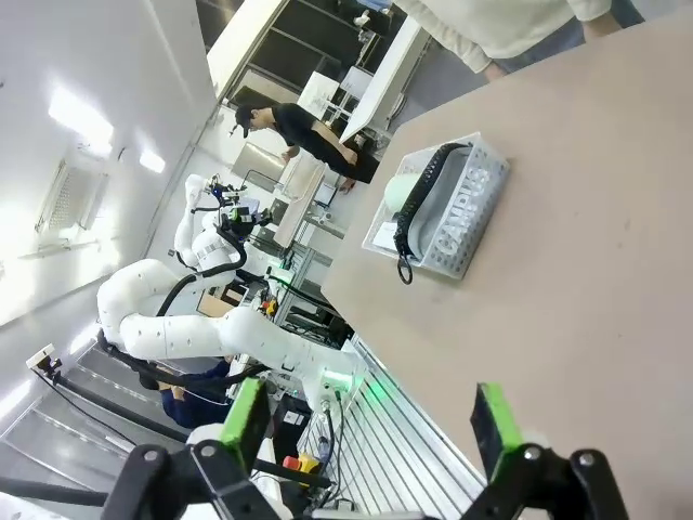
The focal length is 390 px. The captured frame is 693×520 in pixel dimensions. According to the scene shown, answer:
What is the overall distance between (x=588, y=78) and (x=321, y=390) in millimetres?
1043

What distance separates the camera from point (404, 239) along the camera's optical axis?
59.0cm

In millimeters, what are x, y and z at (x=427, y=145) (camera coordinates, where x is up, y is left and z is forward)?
(361, -249, 1069)

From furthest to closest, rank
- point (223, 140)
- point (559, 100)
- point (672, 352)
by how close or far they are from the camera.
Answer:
point (223, 140) > point (559, 100) > point (672, 352)

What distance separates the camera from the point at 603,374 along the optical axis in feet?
0.97

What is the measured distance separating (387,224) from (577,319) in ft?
1.77

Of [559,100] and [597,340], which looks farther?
[559,100]

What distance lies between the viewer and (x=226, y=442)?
0.10m

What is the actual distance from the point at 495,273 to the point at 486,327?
8.1 centimetres

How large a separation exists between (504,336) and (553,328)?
0.09 metres

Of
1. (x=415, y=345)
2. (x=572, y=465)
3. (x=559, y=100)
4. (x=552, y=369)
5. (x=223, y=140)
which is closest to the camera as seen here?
(x=572, y=465)

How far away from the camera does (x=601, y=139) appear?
1.247 feet

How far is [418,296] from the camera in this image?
2.582 ft

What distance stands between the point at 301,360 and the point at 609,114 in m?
0.98

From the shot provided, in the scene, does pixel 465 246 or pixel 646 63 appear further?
pixel 465 246

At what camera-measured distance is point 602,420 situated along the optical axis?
275mm

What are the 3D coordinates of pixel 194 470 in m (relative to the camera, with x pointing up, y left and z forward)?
(-0.051, 0.037, 0.088)

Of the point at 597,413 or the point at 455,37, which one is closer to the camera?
the point at 597,413

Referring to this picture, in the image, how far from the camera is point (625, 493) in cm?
21.7

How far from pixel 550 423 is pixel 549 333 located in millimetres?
101

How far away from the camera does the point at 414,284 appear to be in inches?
32.80

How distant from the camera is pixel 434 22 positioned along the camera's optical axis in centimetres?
70.6

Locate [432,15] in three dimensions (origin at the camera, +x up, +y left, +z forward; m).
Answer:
(0.536, -0.194, 0.690)
